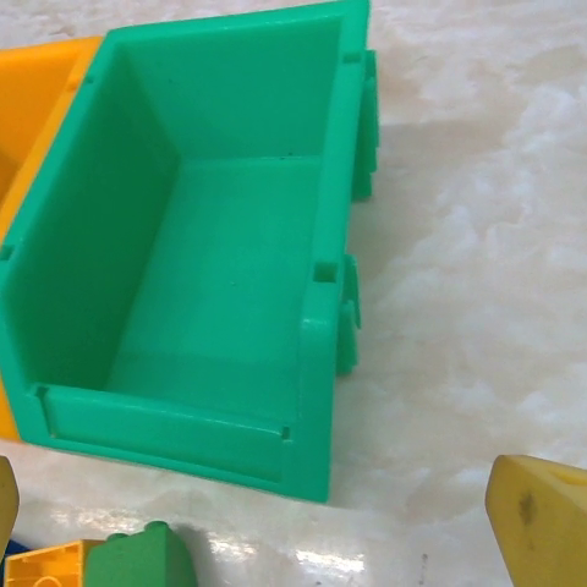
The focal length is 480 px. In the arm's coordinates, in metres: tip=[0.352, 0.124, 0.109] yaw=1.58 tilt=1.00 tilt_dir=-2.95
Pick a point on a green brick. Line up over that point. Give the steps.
Green brick: pixel (141, 563)
Where the gripper would land: (326, 525)
Gap right in the image: about -0.060 m
Gap up in the image: about -0.011 m
Image right, in the arm's axes = (cos(yaw), sin(yaw)) = (cos(1.58), sin(1.58)) = (-0.009, 1.000)
Image up, in the arm's axes = (-sin(yaw), cos(yaw)) = (-1.000, -0.009)
Move = gap right * image right + gap up * image up = -0.060 * (-0.009, 1.000) + (-0.011) * (-1.000, -0.009) = (0.012, -0.060) m
Target = tip + move = (0.352, 0.124) + (0.012, -0.060) = (0.364, 0.064) m
Distance to move = sqrt(0.012^2 + (-0.060)^2) = 0.061 m
Already lined up (within 0.02 m)? 0.061 >= 0.02, so no
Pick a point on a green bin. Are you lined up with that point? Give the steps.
Green bin: pixel (225, 269)
Where the gripper would land: (326, 525)
Gap right in the image: about -0.038 m
Gap up in the image: about 0.114 m
Image right, in the arm's axes = (cos(yaw), sin(yaw)) = (cos(1.58), sin(1.58)) = (-0.009, 1.000)
Image up, in the arm's axes = (-sin(yaw), cos(yaw)) = (-1.000, -0.009)
Move = gap right * image right + gap up * image up = -0.038 * (-0.009, 1.000) + 0.114 * (-1.000, -0.009) = (-0.114, -0.039) m
Target = tip + move = (0.352, 0.124) + (-0.114, -0.039) = (0.238, 0.085) m
Distance to move = sqrt((-0.114)^2 + (-0.039)^2) = 0.120 m
Lined up (within 0.02 m)? 0.120 >= 0.02, so no
